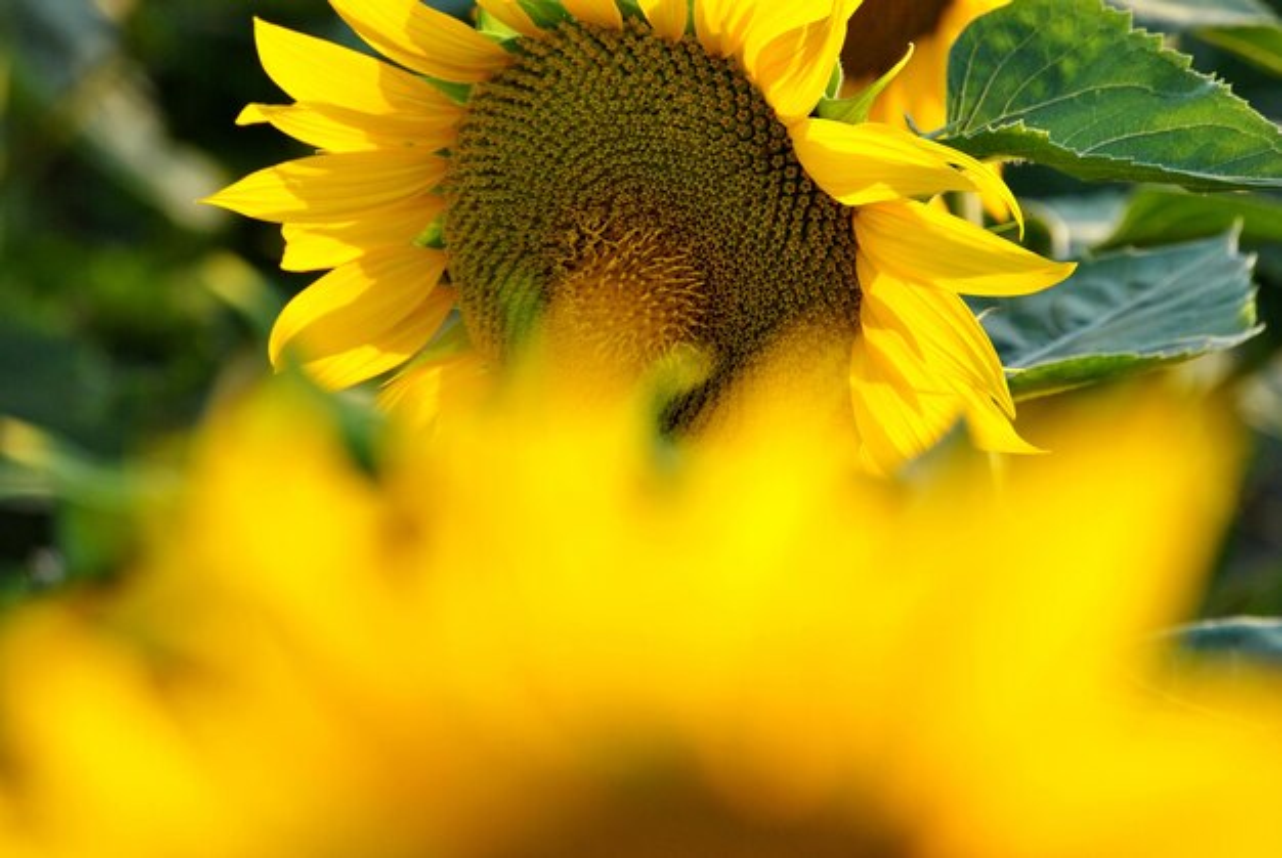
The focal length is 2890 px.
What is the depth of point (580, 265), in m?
0.91
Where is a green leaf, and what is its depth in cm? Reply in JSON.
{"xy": [1125, 316], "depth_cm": 99.2}
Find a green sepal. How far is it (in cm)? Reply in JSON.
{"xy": [861, 99], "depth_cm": 86.6}
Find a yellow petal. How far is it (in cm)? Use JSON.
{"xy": [332, 185], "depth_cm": 94.7}
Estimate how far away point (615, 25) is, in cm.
91.4
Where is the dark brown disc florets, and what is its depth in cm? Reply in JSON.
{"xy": [639, 209], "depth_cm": 91.4}
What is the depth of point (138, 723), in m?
0.56
